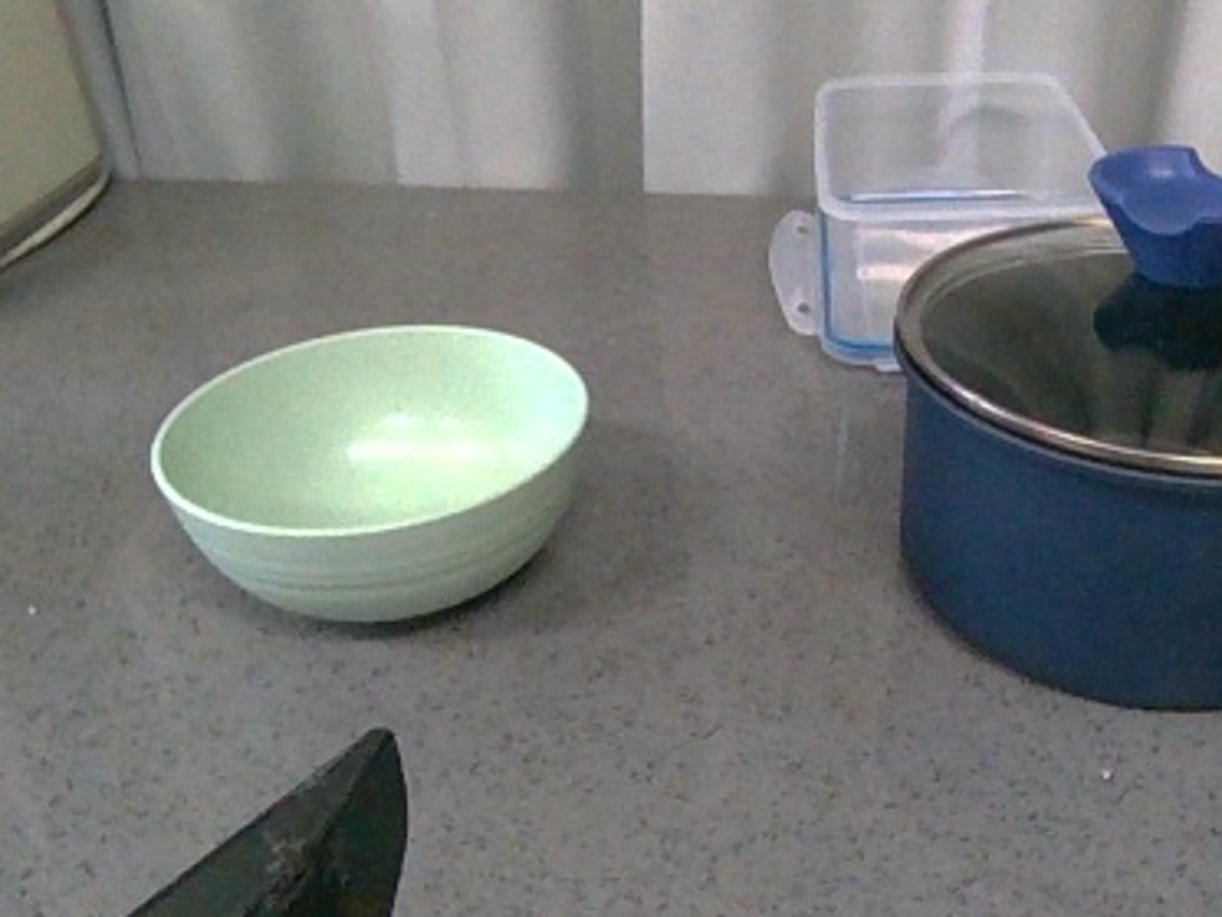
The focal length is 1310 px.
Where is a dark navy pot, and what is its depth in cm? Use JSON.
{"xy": [1177, 461], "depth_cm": 33.6}
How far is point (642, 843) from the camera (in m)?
0.34
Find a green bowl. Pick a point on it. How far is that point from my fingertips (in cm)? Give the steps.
Where the fingertips would meet: pixel (912, 766), depth ≈ 10.0 cm
Green bowl: pixel (372, 468), depth ≈ 47.4 cm
Forward = object depth - fingertip depth = 47.4 - 10.0 = 37.4 cm
Right of the fingertips ≈ -16.6 cm
Down from the fingertips ≈ -2.4 cm
Distance = sqrt(forward^2 + right^2 + down^2) = sqrt(37.4^2 + (-16.6)^2 + (-2.4)^2) = 41.0 cm
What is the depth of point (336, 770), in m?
0.09
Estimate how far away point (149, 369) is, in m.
0.58
